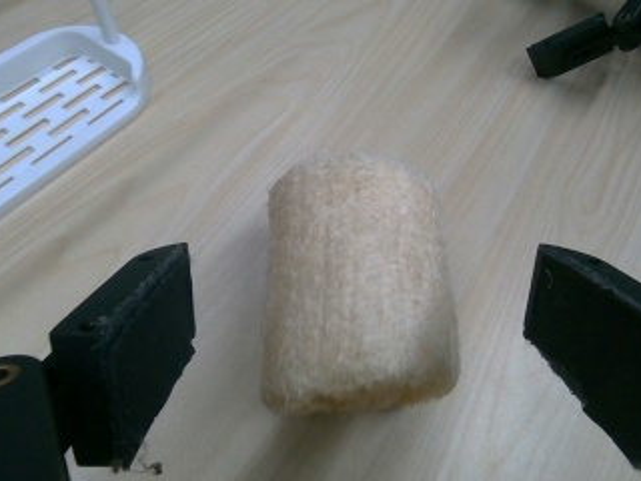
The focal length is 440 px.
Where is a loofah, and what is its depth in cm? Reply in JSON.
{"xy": [359, 315], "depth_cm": 11.4}
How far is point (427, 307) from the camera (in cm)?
12.1
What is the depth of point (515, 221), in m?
0.21
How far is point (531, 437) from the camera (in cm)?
16.1
